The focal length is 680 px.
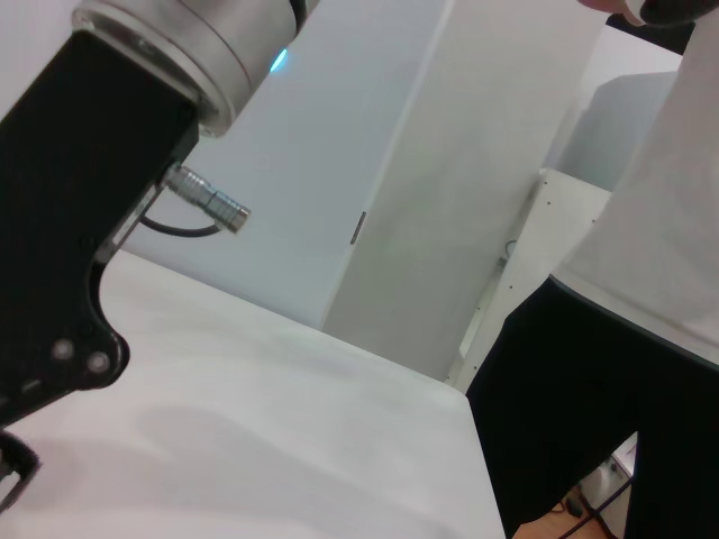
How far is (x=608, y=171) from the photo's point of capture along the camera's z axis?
2.713m

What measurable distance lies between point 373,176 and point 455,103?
3.035 ft

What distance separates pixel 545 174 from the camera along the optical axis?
1728 mm

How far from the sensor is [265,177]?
0.808 meters

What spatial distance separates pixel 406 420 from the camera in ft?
2.086

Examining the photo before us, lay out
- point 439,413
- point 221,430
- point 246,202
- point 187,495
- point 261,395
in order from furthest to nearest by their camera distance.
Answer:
point 246,202 > point 439,413 > point 261,395 > point 221,430 > point 187,495

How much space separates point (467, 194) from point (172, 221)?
104.6 centimetres

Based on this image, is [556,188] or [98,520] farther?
[556,188]

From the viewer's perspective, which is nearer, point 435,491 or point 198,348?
point 435,491

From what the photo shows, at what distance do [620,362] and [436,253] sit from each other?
94.8cm

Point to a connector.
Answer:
(208,199)

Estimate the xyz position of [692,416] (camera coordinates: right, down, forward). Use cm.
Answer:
(38.8, 16.4, 79.0)

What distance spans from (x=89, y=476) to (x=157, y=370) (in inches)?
6.76

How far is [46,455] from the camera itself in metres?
0.364

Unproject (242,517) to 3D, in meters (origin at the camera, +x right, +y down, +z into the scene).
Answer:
(-0.061, 0.135, 0.379)

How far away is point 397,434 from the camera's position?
595 mm

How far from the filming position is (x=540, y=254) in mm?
1722

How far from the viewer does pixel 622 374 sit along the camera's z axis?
83.7cm
